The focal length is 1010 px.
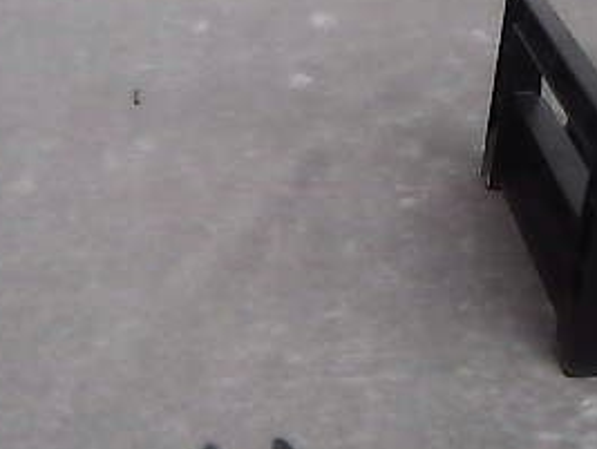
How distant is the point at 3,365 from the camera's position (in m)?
0.31

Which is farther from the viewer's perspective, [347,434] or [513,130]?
[513,130]

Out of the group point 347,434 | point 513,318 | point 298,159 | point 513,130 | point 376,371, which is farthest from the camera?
point 298,159

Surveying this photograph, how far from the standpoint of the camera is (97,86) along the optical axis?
47.4 centimetres

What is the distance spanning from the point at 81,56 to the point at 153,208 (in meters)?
0.15

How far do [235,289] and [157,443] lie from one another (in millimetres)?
74

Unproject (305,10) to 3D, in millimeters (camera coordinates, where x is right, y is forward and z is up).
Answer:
(4, 554, 117)

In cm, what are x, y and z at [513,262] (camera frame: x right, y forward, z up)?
(7.4, 35.5, -1.3)

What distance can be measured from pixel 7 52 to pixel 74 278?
8.11 inches

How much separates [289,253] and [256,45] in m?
0.18

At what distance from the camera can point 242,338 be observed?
12.56 inches

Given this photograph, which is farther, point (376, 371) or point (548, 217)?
point (548, 217)

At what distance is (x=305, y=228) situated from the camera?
14.67 inches

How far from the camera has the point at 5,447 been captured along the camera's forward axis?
0.913 ft

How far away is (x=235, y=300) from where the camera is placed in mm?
336

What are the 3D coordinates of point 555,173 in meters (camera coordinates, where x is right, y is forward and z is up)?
(0.080, 0.324, 0.016)

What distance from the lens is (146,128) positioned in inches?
17.25

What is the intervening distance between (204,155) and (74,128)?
63mm

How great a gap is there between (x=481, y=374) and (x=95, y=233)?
0.15 meters

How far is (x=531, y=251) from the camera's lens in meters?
0.36

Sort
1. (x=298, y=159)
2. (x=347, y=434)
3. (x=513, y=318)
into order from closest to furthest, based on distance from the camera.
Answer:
(x=347, y=434) → (x=513, y=318) → (x=298, y=159)

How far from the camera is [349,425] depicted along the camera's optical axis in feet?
0.94

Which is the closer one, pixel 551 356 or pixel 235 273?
pixel 551 356
